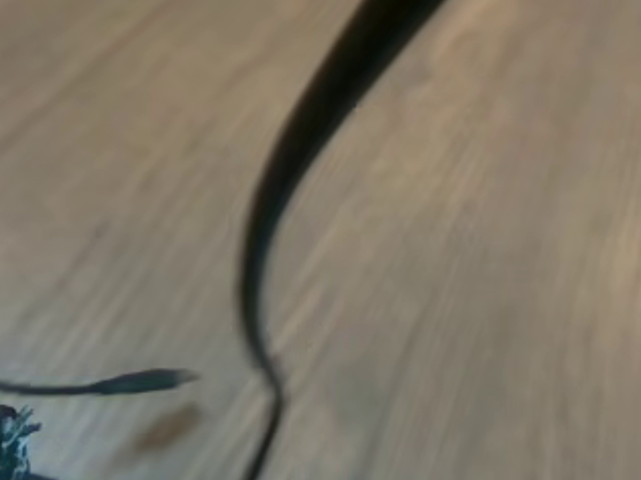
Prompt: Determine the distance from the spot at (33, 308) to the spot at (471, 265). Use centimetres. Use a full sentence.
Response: Going straight from the spot at (33, 308) to the spot at (471, 265) covers 25.8 cm.

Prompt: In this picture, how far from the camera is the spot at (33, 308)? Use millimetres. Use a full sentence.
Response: The spot at (33, 308) lies at roughly 365 mm from the camera.

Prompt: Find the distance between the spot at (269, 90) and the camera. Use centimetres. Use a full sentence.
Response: From the viewpoint of this photo, the spot at (269, 90) is 48.1 cm away.

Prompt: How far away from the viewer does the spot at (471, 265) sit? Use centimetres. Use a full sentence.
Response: The camera sees the spot at (471, 265) at a depth of 42.2 cm.

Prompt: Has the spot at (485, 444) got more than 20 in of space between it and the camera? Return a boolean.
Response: False

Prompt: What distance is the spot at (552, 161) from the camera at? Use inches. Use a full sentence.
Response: The range from the camera to the spot at (552, 161) is 19.1 in.

